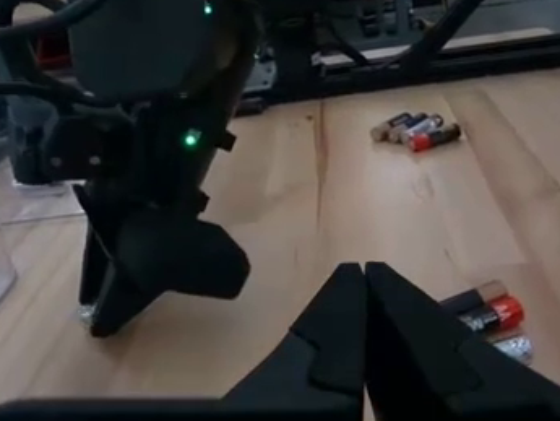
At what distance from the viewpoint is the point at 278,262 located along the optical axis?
36.5 centimetres

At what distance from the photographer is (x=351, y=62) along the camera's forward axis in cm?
66.1

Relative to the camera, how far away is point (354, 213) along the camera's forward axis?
0.401 metres

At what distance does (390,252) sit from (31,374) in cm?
23.0

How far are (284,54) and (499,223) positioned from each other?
359 millimetres

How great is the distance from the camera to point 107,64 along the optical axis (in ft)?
0.737

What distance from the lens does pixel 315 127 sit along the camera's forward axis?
55.8 centimetres

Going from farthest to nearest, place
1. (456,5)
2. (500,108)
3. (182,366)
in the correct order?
(456,5), (500,108), (182,366)

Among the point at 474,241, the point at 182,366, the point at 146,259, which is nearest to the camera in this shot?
the point at 146,259

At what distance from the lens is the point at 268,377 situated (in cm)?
6.3

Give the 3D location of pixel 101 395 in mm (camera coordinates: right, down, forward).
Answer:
(-95, 99, 291)

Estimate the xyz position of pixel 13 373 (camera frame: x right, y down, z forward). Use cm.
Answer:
(-15.5, 9.5, 31.7)

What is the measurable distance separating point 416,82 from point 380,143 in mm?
162

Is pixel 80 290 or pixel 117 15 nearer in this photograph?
pixel 117 15

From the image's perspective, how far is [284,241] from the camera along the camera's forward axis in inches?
15.16

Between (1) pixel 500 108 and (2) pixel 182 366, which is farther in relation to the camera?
(1) pixel 500 108

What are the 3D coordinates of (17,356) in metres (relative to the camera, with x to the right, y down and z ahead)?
(-0.159, 0.088, 0.330)

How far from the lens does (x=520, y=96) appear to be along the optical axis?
538 millimetres

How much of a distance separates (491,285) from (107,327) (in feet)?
0.742

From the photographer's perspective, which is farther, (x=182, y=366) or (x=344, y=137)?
(x=344, y=137)

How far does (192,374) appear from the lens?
290 millimetres

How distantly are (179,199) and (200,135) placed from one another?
0.127 ft

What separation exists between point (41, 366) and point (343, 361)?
0.990ft
